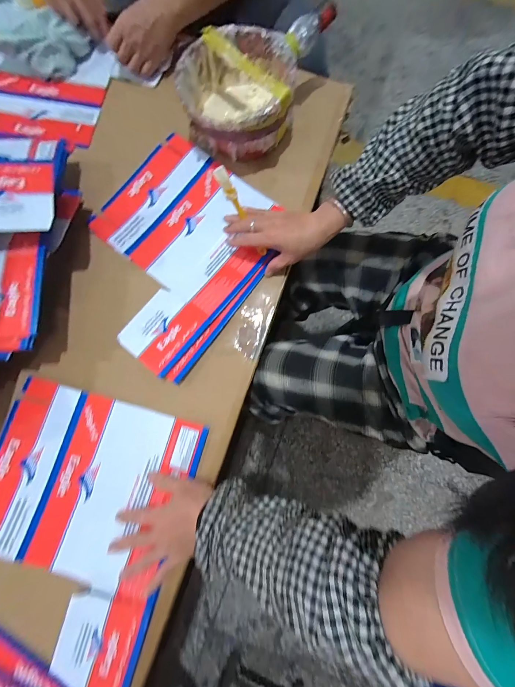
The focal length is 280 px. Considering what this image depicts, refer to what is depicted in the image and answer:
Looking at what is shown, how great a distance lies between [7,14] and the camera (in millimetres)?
511

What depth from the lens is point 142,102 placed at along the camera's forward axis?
47.1 centimetres

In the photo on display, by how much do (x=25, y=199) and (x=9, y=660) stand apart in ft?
1.994

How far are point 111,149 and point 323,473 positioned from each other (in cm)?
117.8

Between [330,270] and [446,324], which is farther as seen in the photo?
[330,270]

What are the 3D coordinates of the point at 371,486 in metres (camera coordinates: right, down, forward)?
(0.458, 0.556, 1.094)

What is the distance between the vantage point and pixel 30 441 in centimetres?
46.1

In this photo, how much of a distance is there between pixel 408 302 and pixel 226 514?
38.3cm

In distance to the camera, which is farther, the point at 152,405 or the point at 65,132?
the point at 65,132

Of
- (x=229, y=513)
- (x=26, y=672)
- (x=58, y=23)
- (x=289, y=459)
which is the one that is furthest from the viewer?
(x=289, y=459)

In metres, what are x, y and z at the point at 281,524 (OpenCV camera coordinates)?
(0.029, 0.193, 0.314)

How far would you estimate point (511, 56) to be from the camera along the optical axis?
0.183 m

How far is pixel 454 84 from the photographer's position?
0.238m

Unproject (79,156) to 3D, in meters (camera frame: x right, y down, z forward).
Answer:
(-0.329, -0.352, 0.526)

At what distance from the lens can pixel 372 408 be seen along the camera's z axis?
1.424ft

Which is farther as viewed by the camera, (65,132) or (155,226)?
(65,132)

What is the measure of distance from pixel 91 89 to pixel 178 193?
311mm

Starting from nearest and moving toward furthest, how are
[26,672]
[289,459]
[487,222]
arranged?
[487,222] → [26,672] → [289,459]

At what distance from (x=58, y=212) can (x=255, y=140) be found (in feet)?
1.121

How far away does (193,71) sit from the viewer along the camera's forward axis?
1.410 feet

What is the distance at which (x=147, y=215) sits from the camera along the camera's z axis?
0.502 meters

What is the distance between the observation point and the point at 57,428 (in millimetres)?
460

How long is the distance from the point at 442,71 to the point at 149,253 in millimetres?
2013
